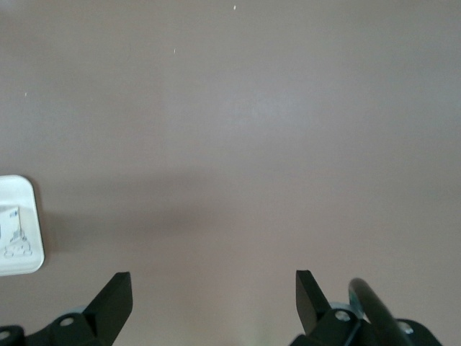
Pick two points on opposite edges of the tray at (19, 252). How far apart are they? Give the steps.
Real size: about 22.4 cm
Edge pixels: (22, 176), (22, 274)
Size in the image = 274 - 176 = 98 px
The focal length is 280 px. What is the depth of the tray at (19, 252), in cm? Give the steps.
Distance = focal length * real size / size in the image = 280 * 22.4 / 98 = 64.0 cm
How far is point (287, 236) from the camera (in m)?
0.662
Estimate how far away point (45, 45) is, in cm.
57.4
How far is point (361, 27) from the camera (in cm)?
60.9
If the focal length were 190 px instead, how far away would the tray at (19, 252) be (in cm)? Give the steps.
Distance = focal length * real size / size in the image = 190 * 22.4 / 98 = 43.4 cm
